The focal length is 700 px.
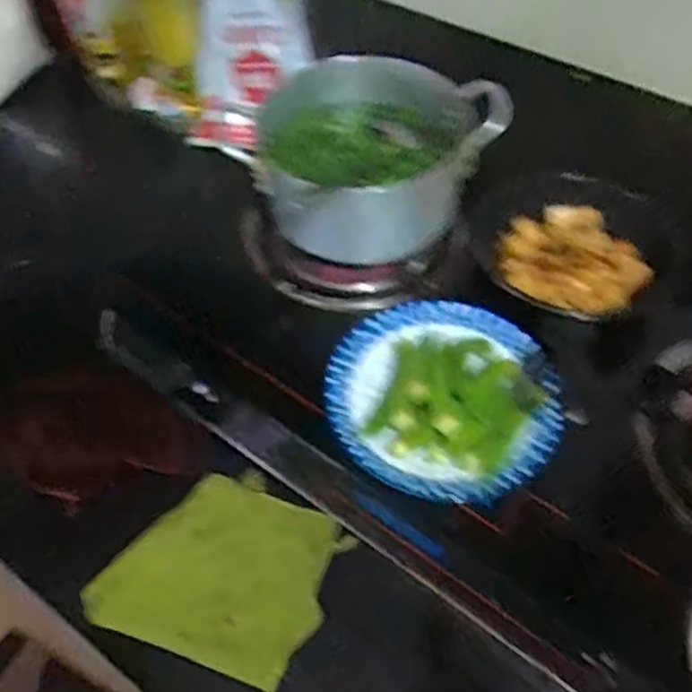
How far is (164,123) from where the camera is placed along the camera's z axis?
0.900 metres

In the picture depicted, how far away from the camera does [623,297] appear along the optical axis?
60.1 cm

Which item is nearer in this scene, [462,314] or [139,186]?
[462,314]

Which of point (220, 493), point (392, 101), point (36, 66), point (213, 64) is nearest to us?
point (220, 493)

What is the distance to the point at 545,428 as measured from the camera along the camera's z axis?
1.722 feet

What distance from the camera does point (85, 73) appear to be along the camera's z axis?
3.367 feet

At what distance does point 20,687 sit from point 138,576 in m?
0.985

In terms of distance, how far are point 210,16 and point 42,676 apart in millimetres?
1190

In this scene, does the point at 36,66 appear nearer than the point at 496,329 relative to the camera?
No

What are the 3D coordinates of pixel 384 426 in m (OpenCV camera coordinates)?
(0.029, 0.059, 0.519)

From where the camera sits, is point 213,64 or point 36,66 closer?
point 213,64

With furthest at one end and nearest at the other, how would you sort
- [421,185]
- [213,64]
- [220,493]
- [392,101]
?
[213,64], [392,101], [220,493], [421,185]

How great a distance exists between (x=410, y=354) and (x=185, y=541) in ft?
0.774

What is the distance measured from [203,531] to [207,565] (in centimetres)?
2.8

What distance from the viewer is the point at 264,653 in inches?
20.57

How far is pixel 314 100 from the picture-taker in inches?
24.89

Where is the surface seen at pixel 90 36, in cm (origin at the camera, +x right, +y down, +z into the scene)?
(-35.0, -42.4, 96.4)

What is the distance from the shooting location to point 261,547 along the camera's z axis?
22.18 inches

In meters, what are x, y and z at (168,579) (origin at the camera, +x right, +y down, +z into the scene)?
(-0.138, 0.182, 0.550)

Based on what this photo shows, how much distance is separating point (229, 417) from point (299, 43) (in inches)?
18.61

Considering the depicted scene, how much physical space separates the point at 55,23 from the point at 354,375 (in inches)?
29.73

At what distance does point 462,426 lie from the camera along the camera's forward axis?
0.507 metres

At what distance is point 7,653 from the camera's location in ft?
4.405
